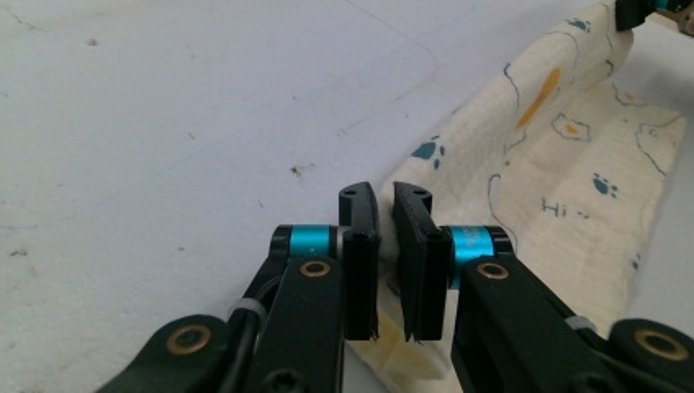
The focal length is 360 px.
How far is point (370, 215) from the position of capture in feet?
0.293

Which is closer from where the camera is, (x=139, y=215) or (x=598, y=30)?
(x=139, y=215)

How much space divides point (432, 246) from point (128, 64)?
22.0cm

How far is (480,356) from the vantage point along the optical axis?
67mm

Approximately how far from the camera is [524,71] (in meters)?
0.193

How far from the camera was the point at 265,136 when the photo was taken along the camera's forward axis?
195mm

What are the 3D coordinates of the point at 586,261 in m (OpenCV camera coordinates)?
(0.123, 0.033, 0.182)

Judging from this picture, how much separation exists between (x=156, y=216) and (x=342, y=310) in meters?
0.122

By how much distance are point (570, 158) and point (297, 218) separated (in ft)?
0.602

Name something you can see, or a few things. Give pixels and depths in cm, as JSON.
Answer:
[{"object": "cloth", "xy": [526, 164], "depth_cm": 21.5}]

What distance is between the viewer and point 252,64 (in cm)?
23.3

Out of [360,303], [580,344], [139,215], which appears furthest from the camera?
[139,215]

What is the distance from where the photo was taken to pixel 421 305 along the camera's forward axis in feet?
0.265

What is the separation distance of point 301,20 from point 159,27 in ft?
0.345

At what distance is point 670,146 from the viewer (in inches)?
10.38

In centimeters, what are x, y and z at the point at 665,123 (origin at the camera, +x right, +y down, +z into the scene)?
(25.5, -5.9, 28.3)

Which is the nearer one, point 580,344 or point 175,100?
point 580,344

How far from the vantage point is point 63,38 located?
0.215 meters
